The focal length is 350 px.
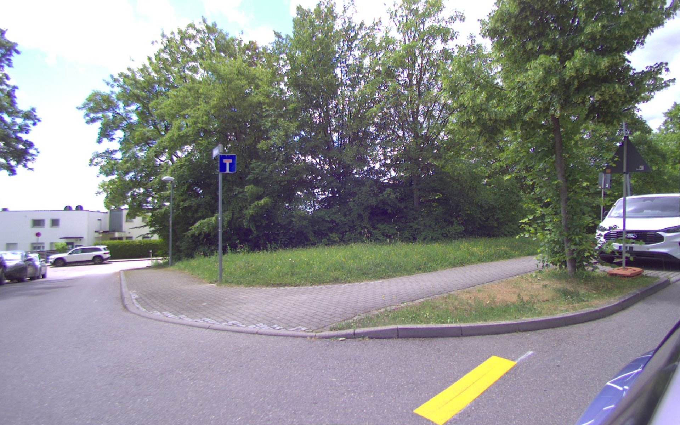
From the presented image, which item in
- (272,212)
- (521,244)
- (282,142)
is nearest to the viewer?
(521,244)

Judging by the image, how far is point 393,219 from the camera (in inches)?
686

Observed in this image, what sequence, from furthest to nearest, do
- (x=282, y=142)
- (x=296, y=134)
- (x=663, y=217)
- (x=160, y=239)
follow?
1. (x=160, y=239)
2. (x=296, y=134)
3. (x=282, y=142)
4. (x=663, y=217)

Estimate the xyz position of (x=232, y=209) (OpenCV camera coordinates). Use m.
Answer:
(-4.66, 0.06, 15.88)

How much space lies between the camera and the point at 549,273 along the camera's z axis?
25.1ft

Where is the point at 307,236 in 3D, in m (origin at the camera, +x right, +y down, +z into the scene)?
(-1.33, 1.28, 16.95)

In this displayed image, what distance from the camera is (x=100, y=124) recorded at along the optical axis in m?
20.7

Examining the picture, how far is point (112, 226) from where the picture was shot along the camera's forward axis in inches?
1786

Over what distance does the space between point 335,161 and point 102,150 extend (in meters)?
14.8

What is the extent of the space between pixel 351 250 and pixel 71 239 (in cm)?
4342

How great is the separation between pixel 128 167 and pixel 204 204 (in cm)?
458

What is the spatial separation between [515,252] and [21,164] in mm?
22250

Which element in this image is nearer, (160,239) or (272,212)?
(272,212)

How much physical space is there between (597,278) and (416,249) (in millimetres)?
4474

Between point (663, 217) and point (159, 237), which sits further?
point (159, 237)

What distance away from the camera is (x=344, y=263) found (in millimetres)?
8621

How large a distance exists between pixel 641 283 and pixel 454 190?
11.7 meters

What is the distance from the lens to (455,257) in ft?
32.4

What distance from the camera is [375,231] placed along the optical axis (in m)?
16.5

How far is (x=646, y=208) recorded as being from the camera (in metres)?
10.6

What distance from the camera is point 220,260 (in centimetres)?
1060

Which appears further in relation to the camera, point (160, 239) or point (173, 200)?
point (160, 239)

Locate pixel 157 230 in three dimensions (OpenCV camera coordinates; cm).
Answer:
(-1107, 129, 2181)
